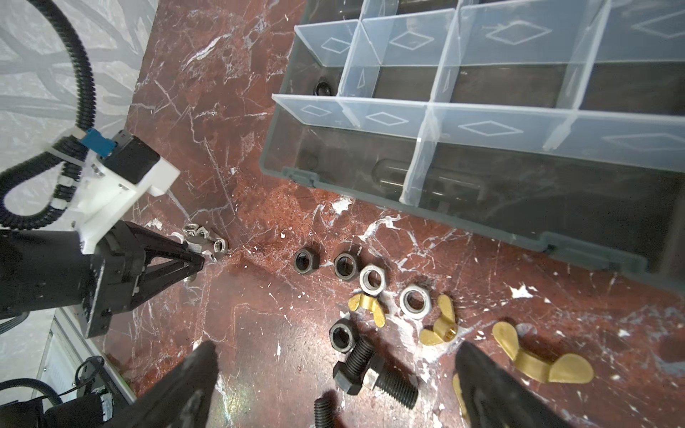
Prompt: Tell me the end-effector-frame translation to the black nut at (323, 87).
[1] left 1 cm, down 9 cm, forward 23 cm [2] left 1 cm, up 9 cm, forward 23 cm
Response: 2

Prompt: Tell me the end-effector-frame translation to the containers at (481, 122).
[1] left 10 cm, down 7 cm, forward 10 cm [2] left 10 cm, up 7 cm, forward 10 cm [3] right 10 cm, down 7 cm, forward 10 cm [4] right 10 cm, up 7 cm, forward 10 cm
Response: 4

